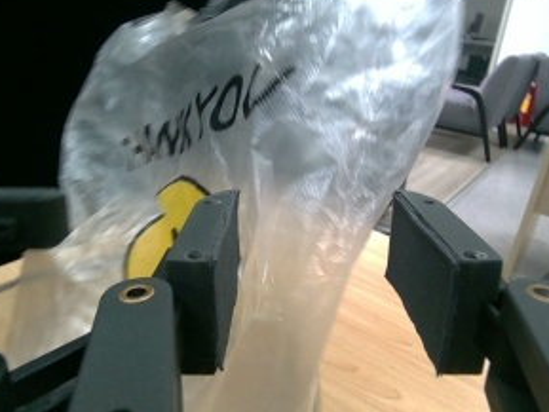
Which object lies further away from the lens, the chair @ column 496, row 93 or the bag @ column 299, row 114?
The chair, by depth.
The spot at pixel column 510, row 300 or the spot at pixel column 418, row 74, farther from camera?
The spot at pixel column 418, row 74 is deeper.
Depth-wise, which is further back, the spot at pixel column 529, row 409 or the spot at pixel column 48, row 198?
That would be the spot at pixel column 48, row 198.
